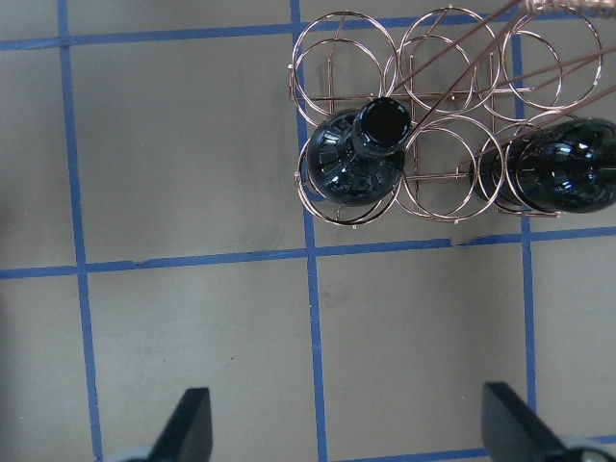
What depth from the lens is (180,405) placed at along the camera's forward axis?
130 mm

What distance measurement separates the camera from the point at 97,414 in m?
0.479

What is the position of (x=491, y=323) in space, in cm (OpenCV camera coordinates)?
(19.5, 10.6, 48.9)

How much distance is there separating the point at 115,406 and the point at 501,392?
0.462 metres

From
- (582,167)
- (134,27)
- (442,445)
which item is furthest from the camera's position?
(442,445)

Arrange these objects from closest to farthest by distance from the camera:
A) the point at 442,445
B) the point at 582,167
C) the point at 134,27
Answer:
the point at 582,167
the point at 134,27
the point at 442,445

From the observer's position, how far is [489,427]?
0.458ft

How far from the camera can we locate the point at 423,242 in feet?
1.584

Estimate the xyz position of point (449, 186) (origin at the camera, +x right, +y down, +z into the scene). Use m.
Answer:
(0.147, -0.045, 0.481)

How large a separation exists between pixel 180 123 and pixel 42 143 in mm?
145

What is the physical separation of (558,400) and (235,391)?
1.182 feet

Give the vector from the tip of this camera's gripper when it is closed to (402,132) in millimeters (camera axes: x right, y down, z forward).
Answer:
(34, -108, 65)

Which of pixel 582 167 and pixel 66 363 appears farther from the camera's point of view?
pixel 66 363

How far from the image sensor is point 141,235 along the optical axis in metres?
0.472

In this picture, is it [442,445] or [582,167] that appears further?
[442,445]

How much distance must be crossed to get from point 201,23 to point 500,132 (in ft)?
1.098

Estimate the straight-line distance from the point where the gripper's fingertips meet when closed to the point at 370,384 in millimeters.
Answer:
351

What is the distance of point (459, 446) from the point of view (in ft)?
1.624

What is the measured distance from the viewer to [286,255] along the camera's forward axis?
47.9 cm

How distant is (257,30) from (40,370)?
429 millimetres

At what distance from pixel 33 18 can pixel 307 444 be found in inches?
21.18

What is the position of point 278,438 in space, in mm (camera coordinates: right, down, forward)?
(-39, 231, 487)

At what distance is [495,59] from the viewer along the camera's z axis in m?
0.478

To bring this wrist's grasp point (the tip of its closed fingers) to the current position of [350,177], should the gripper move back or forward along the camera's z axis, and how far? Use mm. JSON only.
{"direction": "forward", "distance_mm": 149}

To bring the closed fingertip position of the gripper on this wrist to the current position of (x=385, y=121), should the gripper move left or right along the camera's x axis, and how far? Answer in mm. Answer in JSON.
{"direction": "right", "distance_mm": 25}

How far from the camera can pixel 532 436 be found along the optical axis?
11.2 centimetres

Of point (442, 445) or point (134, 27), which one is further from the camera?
point (442, 445)
